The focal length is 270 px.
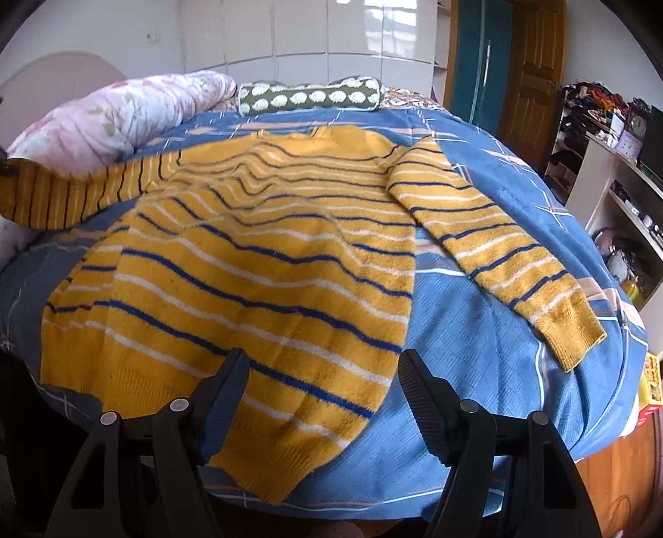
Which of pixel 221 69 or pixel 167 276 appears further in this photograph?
pixel 221 69

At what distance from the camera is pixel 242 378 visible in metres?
0.094

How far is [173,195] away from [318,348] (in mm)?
196

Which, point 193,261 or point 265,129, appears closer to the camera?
point 193,261

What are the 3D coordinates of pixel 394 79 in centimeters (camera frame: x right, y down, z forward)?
(52.5, -155.4, 171.0)

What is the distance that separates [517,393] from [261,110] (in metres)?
0.773

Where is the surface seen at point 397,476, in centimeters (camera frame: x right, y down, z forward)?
(4.1, 12.3, 11.8)

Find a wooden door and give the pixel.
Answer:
[538, 58]

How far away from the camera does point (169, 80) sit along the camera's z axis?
22.51 inches

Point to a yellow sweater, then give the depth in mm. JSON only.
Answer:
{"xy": [258, 261], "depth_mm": 183}

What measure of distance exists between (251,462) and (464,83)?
3480 mm

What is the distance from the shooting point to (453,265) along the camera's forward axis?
0.209m

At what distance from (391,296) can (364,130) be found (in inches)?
14.31

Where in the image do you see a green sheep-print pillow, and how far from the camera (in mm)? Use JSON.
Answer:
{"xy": [310, 98], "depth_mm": 603}

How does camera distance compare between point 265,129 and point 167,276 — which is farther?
point 265,129

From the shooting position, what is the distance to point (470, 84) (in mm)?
2206

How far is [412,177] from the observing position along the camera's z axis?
27.2 cm

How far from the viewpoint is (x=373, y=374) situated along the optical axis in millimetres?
142

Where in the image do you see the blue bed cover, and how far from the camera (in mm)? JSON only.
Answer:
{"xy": [478, 330], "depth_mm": 163}

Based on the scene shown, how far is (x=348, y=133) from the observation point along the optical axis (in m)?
0.418

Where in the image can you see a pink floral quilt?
(121, 114)

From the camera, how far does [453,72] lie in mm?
1961
